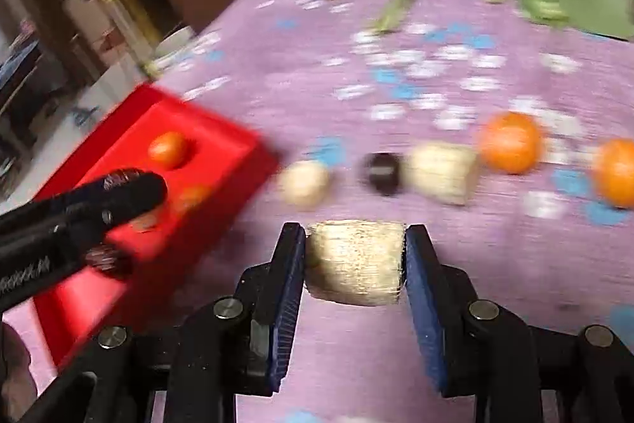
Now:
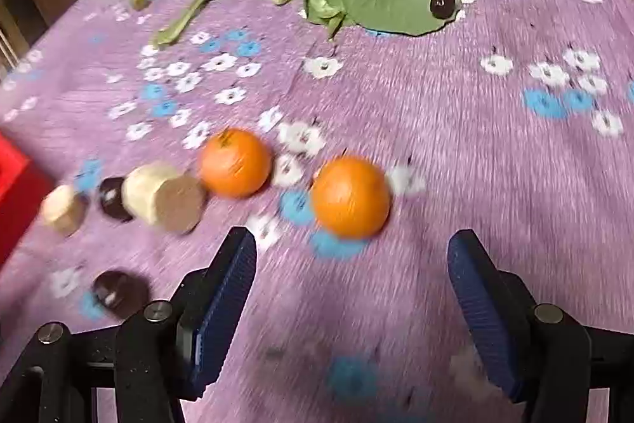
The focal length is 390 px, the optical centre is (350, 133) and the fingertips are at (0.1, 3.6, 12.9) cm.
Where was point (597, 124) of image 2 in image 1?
out of view
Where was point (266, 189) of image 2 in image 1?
[537, 167]
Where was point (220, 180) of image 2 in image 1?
[509, 157]
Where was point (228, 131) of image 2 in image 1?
[504, 114]
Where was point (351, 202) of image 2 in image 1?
out of view
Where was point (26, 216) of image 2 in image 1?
[251, 190]
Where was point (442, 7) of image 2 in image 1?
out of view
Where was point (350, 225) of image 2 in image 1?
[630, 194]
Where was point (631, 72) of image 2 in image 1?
out of view
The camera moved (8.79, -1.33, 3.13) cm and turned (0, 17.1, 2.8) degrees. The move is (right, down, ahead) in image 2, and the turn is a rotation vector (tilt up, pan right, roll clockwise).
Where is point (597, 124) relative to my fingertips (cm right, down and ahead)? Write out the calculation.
Same point in image 1: out of view, so can't triangulate
Estimated depth ≈ 19.2 cm
Right of the camera ≈ 14.2 cm
Down from the camera ≈ -0.5 cm
From the fingertips = (right, down, depth) - fingertips = (14.2, -0.5, 19.2) - (0.1, 3.6, 12.9) = (14.1, -4.1, 6.3) cm
Between the fingers? no
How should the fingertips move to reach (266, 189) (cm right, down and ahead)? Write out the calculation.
Same point in image 1: (537, 167)
Lens distortion: too large to triangulate
Estimated depth ≈ 19.9 cm
Right of the camera = (x - centre x) × depth / focal length = (266 - 350) × 19.9 / 390 = -4.3 cm
Down from the camera = (y - centre y) × depth / focal length = (189 - 133) × 19.9 / 390 = 2.9 cm
From the fingertips = (right, down, depth) - fingertips = (-4.3, 2.9, 19.9) - (0.1, 3.6, 12.9) = (-4.4, -0.7, 7.0) cm
Between the fingers? no
